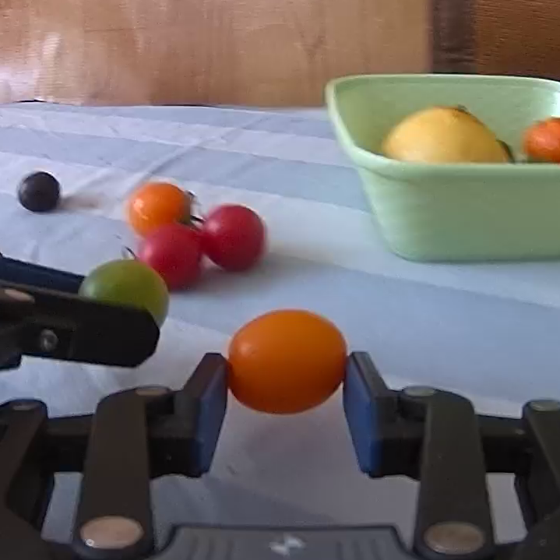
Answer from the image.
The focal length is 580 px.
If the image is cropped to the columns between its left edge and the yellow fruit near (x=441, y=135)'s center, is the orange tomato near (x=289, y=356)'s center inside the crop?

yes

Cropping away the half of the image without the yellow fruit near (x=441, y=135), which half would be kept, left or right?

right

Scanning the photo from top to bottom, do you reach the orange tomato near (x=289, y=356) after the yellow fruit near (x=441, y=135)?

yes

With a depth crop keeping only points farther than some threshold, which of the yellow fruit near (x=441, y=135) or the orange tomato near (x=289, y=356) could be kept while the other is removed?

the yellow fruit

